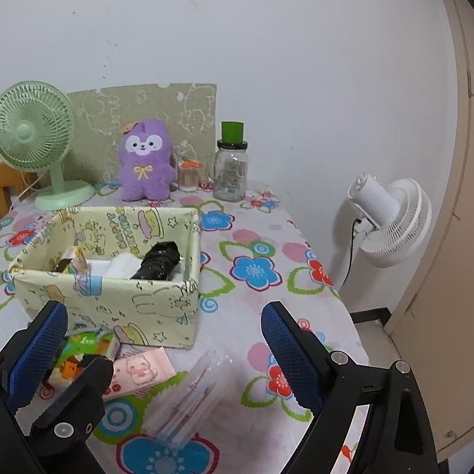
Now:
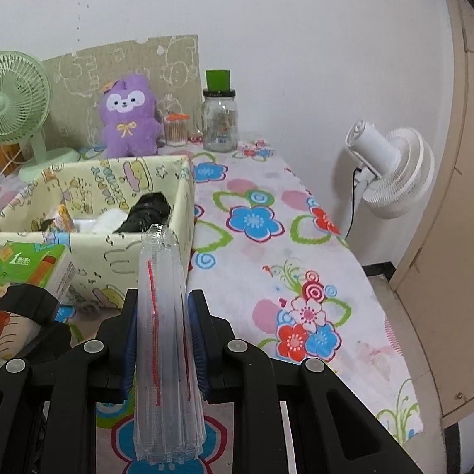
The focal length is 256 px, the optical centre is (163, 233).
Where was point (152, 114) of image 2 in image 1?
[167, 160]
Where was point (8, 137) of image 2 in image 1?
[30, 165]
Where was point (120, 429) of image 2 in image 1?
[125, 445]
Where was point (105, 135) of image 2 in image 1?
[122, 175]
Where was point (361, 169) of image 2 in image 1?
[360, 220]
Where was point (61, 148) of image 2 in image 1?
[77, 180]
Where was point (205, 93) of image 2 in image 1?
[219, 144]
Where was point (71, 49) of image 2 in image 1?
[96, 86]
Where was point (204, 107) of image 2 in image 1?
[217, 157]
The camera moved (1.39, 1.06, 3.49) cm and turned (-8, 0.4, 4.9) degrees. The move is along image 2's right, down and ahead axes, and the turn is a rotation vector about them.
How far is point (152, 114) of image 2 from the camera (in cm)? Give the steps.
Same point in image 1: (167, 160)
Lens distortion: too large to triangulate
Depth by eye ≈ 55.1 cm
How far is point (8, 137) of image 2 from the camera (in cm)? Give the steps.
Same point in image 1: (30, 165)
Lens distortion: too large to triangulate
Depth by eye ≈ 46.3 cm
